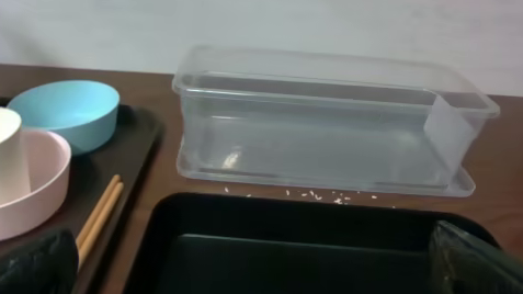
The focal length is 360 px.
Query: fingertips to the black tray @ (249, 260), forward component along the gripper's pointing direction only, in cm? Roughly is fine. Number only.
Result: 15
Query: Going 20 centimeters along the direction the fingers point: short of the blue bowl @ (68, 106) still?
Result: yes
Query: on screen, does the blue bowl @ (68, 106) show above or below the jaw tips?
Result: above
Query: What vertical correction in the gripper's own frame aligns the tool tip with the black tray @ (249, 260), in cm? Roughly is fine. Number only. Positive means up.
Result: -15
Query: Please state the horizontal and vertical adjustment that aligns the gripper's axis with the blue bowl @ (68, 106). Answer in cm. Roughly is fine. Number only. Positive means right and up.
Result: (-23, -9)
